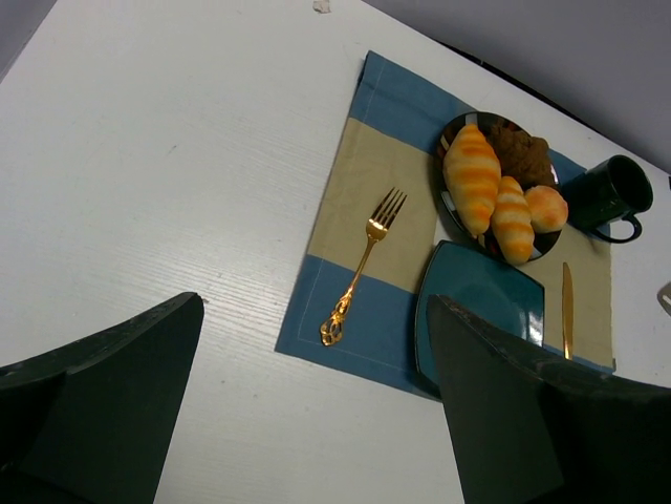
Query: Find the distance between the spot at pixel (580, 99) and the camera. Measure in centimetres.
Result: 69.9 cm
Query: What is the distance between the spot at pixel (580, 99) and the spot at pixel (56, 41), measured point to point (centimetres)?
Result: 76.9 cm
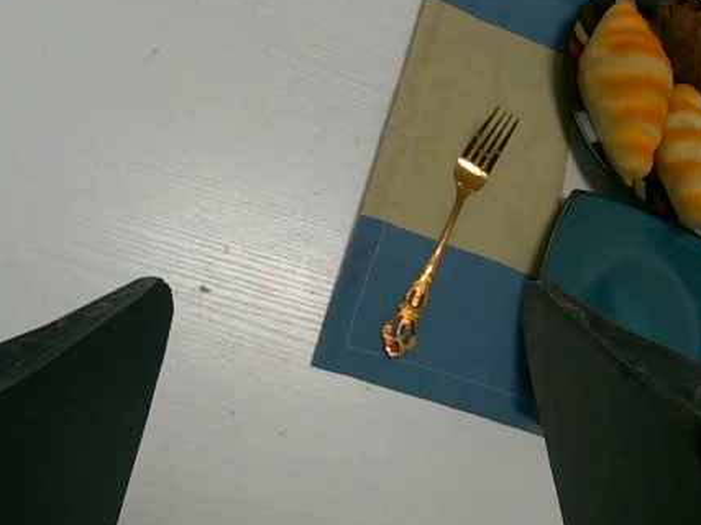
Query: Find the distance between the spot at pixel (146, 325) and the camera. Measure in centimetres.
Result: 13.9 cm
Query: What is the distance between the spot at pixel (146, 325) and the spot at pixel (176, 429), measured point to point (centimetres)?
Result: 28.1 cm
